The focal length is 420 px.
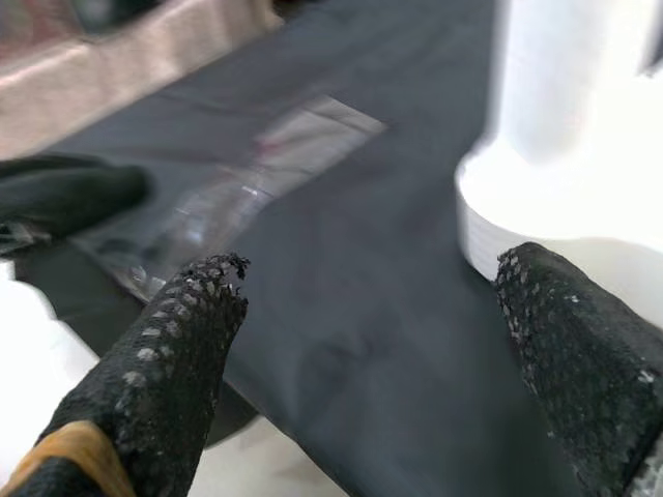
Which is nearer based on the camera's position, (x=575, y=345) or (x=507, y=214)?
(x=575, y=345)

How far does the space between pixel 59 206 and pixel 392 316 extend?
0.156m

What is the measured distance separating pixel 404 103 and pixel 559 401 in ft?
0.780

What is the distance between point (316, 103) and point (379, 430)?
0.773ft

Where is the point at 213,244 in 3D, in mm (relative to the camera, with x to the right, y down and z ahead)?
(-63, 1, 223)

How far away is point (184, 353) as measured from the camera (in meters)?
0.068

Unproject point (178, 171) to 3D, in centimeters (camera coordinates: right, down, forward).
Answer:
(-10.4, -4.9, 28.4)

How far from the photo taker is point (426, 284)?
0.574 ft

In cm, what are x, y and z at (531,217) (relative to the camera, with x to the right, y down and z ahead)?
(6.8, -0.9, 14.2)

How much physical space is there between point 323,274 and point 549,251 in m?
0.115

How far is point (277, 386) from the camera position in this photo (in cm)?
16.1

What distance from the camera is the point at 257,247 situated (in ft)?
0.703

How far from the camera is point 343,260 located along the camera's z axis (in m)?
0.195

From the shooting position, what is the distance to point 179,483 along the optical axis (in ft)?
0.207

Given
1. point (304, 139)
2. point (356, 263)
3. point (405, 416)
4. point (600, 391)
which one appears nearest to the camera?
point (600, 391)

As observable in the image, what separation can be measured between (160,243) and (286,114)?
0.134 meters

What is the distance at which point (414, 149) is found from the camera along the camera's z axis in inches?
9.44

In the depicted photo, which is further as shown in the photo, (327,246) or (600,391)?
(327,246)

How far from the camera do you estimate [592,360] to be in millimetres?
65

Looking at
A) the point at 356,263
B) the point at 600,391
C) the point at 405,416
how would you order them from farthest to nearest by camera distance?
1. the point at 356,263
2. the point at 405,416
3. the point at 600,391

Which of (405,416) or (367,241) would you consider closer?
(405,416)

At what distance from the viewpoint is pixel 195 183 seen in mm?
268

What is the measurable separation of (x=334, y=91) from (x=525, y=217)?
210 mm
